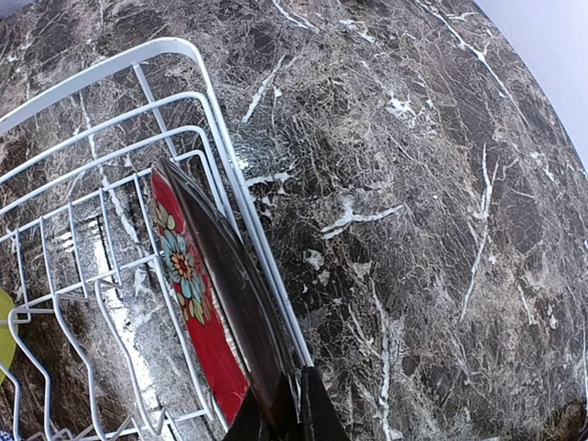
From where the camera sits, does the spot at pixel column 22, row 172 lie nearer than the spot at pixel column 60, row 347? Reply YES or NO. NO.
Tell me how far into the scene the spot at pixel column 417, row 57 sits, measured from the camera. Give it in centimetres. Roughly is fine. 28
How much is the distance from the spot at pixel column 60, row 347 to the spot at pixel column 243, row 156 in centimetres? Roughly is fine. 22
Please estimate how far the spot at pixel column 262, row 367 lies from the spot at pixel column 417, row 57. Give it in centimetres. Roughly is fine. 33
In this photo, does the spot at pixel column 262, row 367 lie less than 3 cm from the point the shot was taken from? Reply YES or NO. NO.
Please tell me the depth of the spot at pixel column 499, row 274 as seen from the camera. Give it in centimetres. Roughly is fine. 23
How long would a straight line from the spot at pixel column 22, row 172 to the spot at pixel column 188, row 137 be in centimetres? Roughly is fine. 17
Estimate depth: the spot at pixel column 188, row 137. Give it in centimetres. Roughly is fine. 24
